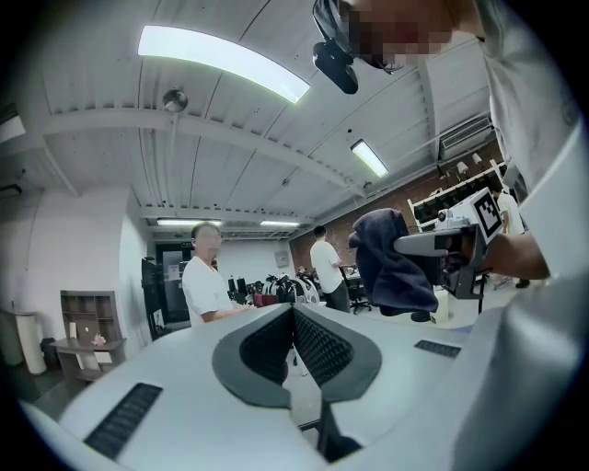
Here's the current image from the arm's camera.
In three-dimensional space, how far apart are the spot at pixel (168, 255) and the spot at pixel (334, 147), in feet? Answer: 16.8 ft.
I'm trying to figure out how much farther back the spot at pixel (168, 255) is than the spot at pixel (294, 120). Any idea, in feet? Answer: 6.4 ft.
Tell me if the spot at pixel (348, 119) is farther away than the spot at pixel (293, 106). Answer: Yes.
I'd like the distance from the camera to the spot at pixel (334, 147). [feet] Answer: 6.5 ft.
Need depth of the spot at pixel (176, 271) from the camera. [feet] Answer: 11.2 ft.
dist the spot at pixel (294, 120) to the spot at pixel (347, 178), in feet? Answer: 6.0 ft.
